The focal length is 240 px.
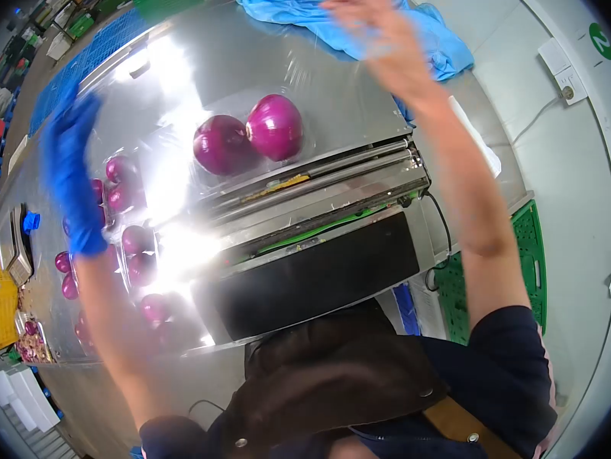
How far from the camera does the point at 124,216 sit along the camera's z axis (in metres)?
0.508

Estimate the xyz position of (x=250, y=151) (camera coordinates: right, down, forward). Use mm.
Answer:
(-78, -110, 316)

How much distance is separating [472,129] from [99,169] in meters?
1.113

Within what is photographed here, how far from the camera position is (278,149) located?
0.297 meters

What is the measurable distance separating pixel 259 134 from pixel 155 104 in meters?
0.498

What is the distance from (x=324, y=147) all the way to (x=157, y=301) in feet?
1.654

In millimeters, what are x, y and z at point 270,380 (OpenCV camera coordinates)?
(-39, 178, 234)

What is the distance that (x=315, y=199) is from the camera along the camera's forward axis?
1.186 feet

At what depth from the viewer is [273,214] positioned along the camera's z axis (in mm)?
360

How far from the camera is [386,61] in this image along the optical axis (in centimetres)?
15.6

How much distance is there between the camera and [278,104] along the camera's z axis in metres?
0.281

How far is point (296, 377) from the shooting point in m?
0.229

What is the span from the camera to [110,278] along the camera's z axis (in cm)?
43.5

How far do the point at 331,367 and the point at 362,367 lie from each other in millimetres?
35

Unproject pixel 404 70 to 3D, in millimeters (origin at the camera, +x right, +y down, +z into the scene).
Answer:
(88, -137, 157)

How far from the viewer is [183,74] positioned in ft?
1.634
